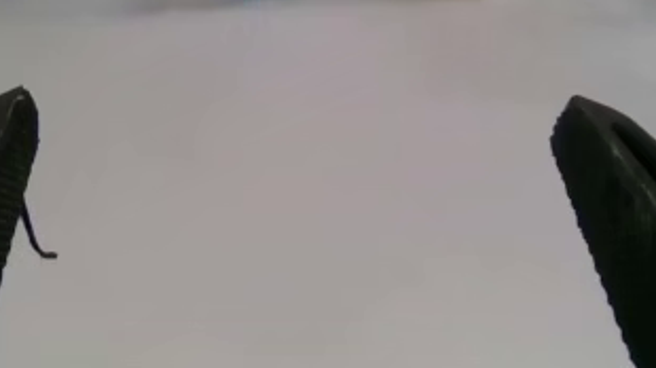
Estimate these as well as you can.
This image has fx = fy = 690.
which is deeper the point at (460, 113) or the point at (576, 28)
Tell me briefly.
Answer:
The point at (576, 28).
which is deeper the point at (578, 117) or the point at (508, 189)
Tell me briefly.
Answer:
The point at (508, 189).
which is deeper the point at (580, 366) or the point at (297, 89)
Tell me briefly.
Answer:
The point at (297, 89).
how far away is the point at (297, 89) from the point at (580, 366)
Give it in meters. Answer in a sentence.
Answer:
It comes to 0.211 metres.
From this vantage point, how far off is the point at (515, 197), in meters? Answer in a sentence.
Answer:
Its depth is about 0.355 metres.
